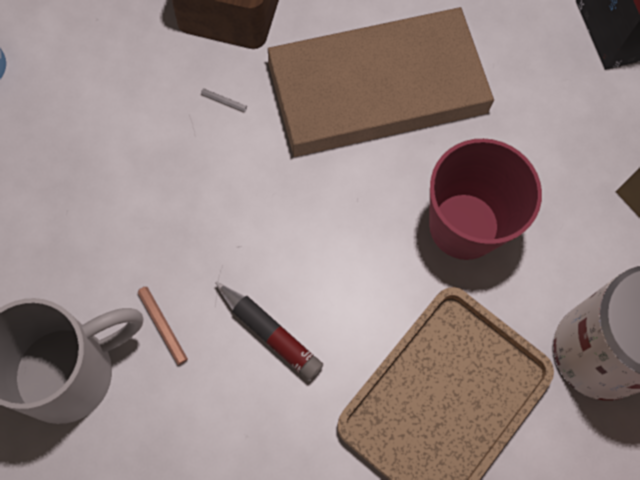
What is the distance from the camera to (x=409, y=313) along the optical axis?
25.31 inches

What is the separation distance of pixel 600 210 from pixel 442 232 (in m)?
0.150

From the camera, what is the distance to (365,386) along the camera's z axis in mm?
611

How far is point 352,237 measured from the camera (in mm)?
660

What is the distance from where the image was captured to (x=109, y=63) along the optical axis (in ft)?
2.300

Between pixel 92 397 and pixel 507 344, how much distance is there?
303 mm

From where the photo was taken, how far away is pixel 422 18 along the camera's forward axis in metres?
0.694

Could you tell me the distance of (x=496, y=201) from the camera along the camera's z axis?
0.655 m

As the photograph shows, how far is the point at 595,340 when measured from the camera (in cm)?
54.8

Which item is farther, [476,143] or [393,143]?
[393,143]

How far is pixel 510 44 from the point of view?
71.8 cm

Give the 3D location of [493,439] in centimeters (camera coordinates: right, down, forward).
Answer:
(12.5, 14.4, 61.3)

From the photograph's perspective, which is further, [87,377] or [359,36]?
[359,36]

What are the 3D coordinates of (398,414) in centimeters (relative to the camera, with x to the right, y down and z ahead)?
(5.7, 12.7, 61.6)

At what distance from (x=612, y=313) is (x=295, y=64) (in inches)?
12.25

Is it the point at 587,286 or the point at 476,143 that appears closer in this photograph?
the point at 476,143

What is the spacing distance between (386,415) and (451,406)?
0.158ft

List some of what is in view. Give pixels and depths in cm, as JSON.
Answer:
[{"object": "box", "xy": [379, 81], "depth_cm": 67.5}, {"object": "mug", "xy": [53, 358], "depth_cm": 62.0}]
